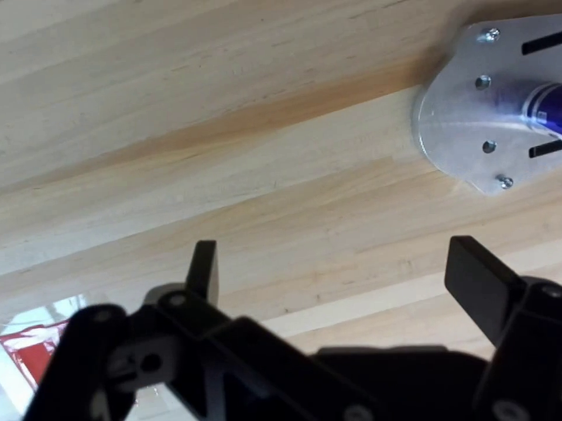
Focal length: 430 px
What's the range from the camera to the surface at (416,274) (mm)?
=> 547
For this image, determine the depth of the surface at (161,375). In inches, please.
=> 4.6
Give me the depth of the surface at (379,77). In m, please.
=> 0.456
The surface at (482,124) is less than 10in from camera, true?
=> No
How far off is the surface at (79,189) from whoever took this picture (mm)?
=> 470
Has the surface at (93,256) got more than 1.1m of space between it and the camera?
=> No
